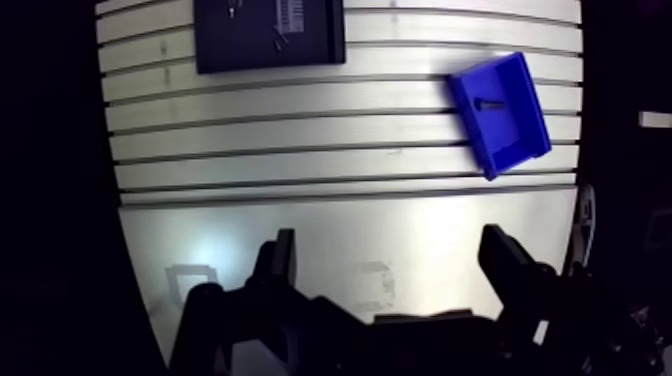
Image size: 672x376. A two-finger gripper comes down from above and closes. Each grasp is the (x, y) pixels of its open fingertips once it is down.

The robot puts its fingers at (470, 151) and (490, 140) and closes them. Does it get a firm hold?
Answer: Yes

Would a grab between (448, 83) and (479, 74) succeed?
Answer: No

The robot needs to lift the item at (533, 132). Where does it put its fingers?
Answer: [[514, 120], [543, 104]]

